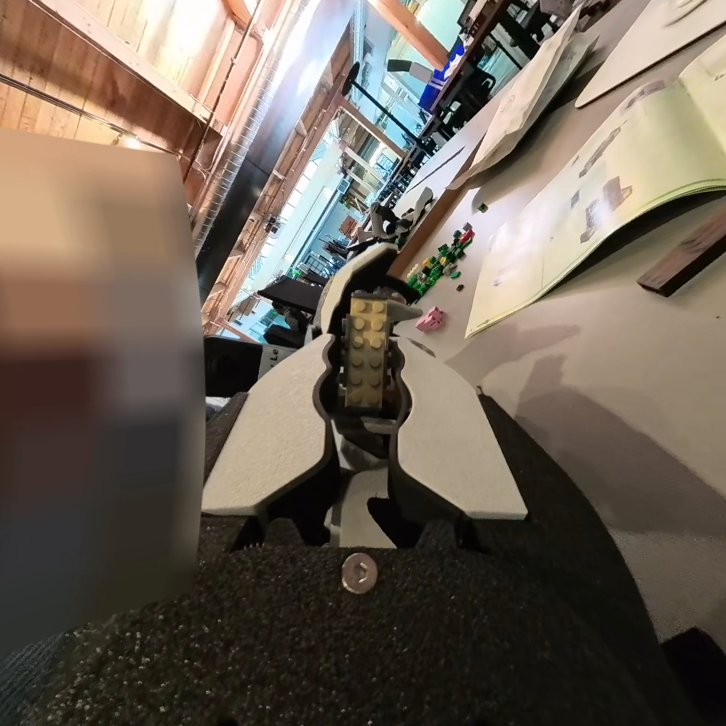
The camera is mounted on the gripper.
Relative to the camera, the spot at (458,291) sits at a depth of 0.390m.
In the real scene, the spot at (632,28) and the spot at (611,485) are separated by 0.539m, point to point.
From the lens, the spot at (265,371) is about 0.238m away.
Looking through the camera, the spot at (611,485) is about 0.133m away.
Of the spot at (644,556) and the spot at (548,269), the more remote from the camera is the spot at (548,269).
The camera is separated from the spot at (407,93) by 4.734m.
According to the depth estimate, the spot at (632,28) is 0.357m from the camera.
